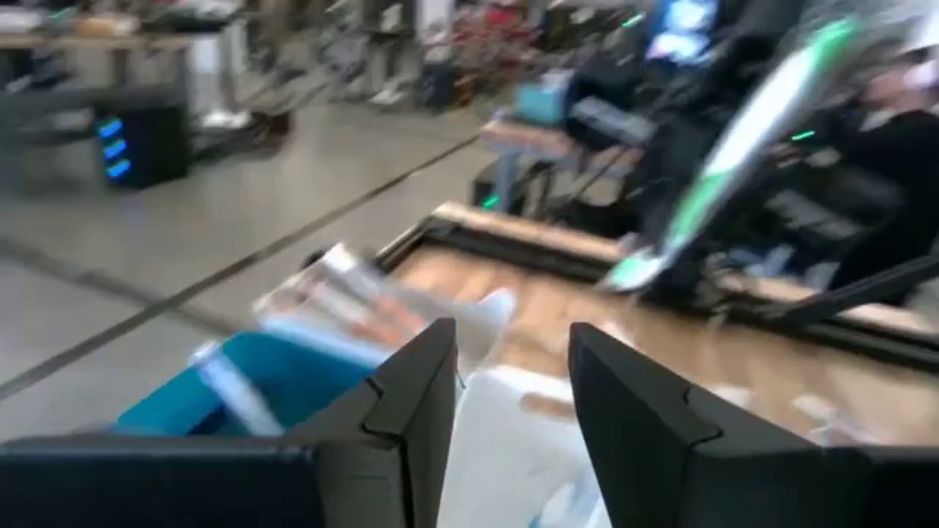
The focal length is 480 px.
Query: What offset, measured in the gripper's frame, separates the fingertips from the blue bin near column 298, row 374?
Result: left: 6.0 inches; down: 6.2 inches; forward: 9.3 inches
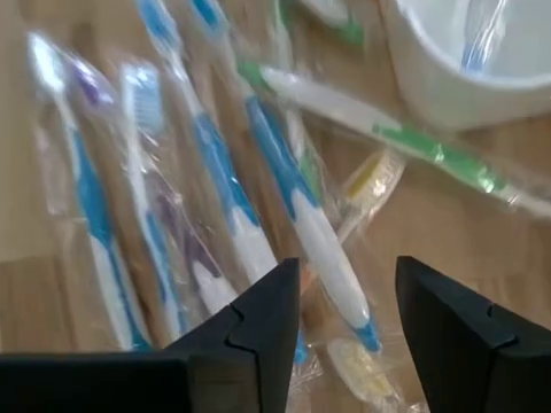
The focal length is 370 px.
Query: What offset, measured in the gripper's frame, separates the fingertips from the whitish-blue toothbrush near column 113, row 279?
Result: left: 4.2 inches; down: 1.4 inches; forward: 2.0 inches
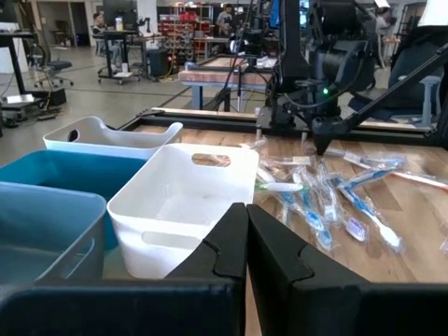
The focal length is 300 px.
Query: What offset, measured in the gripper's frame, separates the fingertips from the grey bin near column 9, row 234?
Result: left: 10.0 inches; down: 5.3 inches; forward: 8.1 inches
